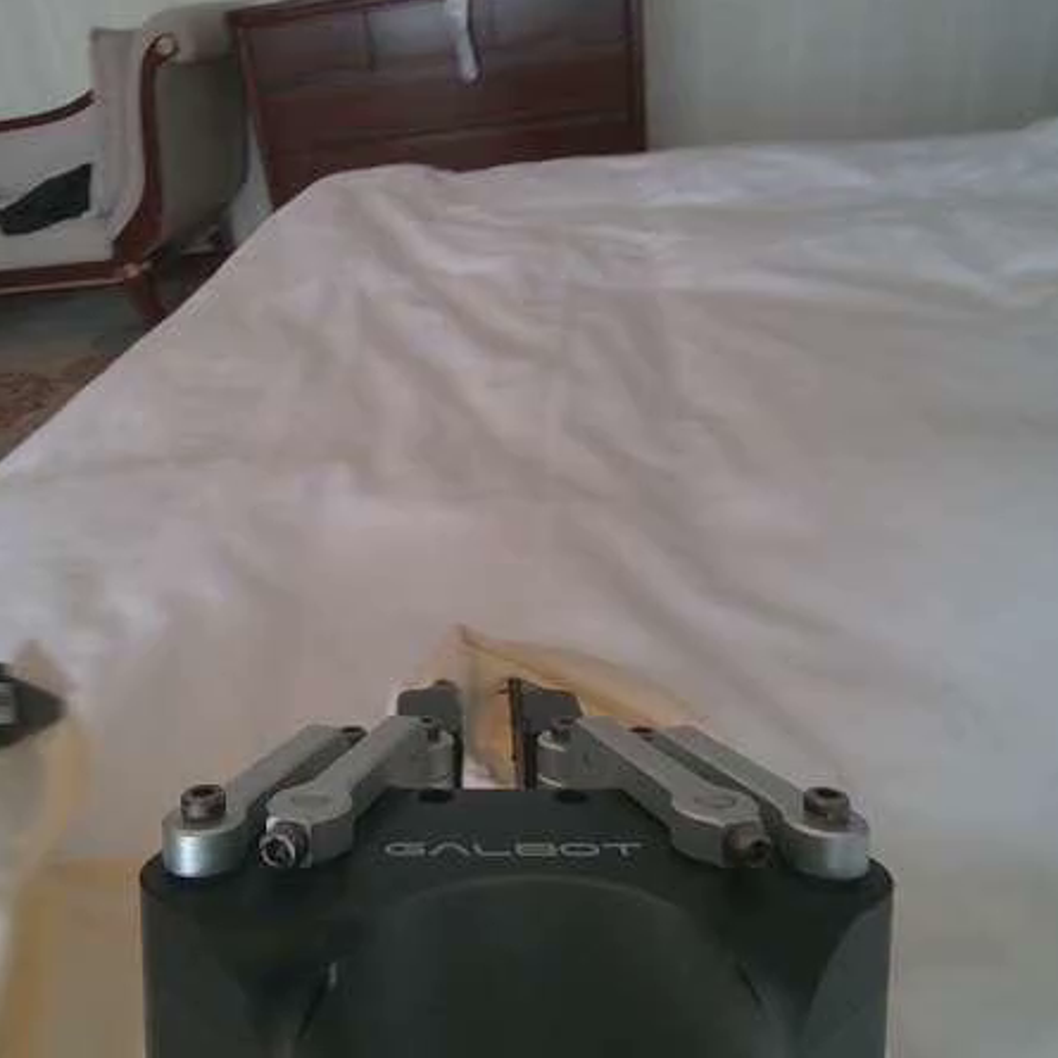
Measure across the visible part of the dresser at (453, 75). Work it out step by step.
True size ≈ 113.9 cm
Edges: (250, 105), (641, 48)
Apparent size = √((641 − 250)² + (105 − 48)²) = 395 px
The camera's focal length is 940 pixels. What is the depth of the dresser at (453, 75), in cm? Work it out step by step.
Depth = focal length × true size / apparent size = 940 × 113.9 / 395 = 271.1 cm
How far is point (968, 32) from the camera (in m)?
2.819
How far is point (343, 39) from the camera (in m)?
2.640
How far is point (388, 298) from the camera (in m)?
0.896
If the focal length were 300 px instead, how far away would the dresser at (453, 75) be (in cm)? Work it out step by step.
Depth = focal length × true size / apparent size = 300 × 113.9 / 395 = 86.5 cm
